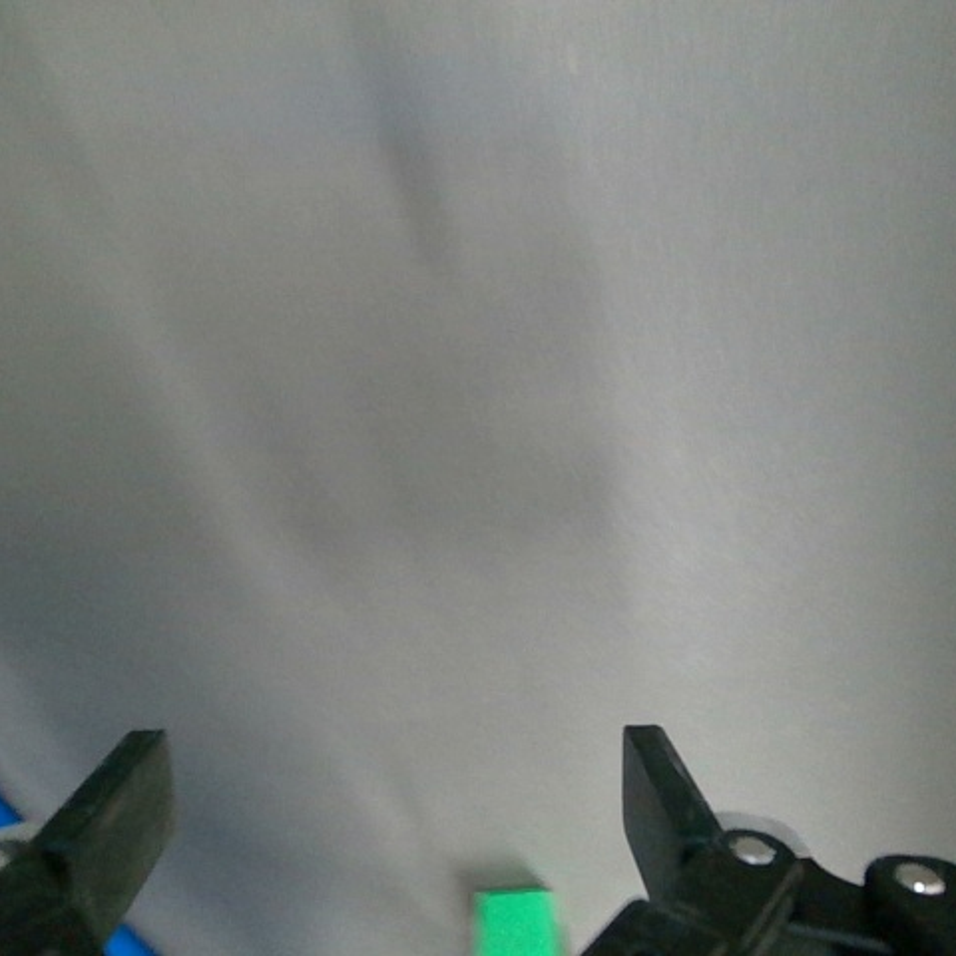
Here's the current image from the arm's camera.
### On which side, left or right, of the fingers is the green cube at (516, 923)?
right

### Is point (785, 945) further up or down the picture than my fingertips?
down

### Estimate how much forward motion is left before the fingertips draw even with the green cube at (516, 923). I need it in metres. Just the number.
0.188

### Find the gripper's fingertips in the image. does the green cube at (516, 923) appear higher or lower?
lower

